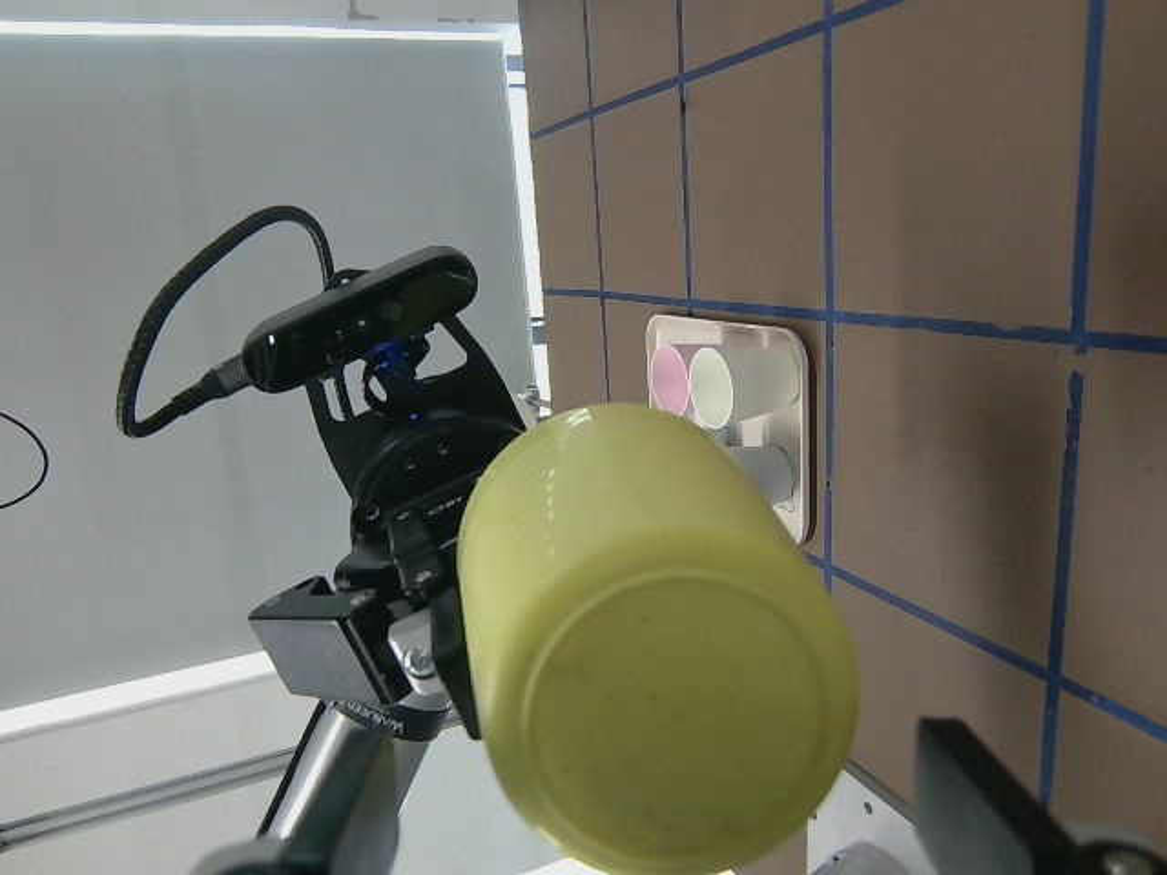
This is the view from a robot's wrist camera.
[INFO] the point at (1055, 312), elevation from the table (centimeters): 0.0
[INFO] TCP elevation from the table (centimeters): 43.5
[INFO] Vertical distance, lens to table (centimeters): 49.9
